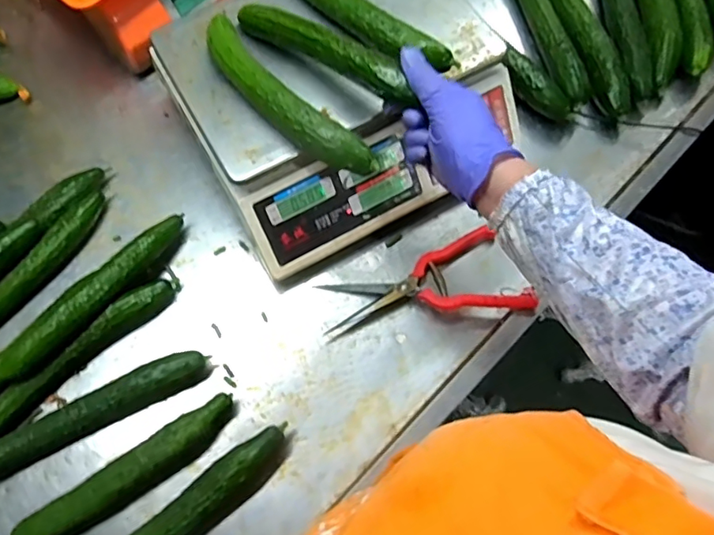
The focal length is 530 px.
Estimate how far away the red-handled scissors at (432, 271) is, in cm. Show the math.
Edges: (325, 333), (539, 303)
True size across the line of sight: about 23.3 cm
Size in pixels = sqrt((539 - 325)^2 + (333 - 303)^2) = 216 px
Depth = focal length * true size / size in pixels = 530 * 23.3 / 216 = 57.2 cm
